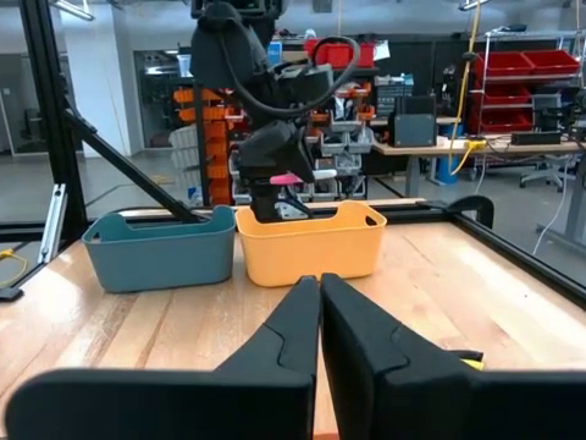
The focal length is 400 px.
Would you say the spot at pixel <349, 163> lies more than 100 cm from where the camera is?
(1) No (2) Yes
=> 2
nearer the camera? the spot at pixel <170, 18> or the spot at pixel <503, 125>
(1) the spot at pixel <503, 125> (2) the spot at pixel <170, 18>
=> 1
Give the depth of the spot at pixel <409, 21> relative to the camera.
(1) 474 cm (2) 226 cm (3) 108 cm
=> 1
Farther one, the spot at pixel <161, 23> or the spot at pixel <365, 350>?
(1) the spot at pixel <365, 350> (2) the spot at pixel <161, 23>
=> 2
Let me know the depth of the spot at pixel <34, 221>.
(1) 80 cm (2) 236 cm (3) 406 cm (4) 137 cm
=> 1
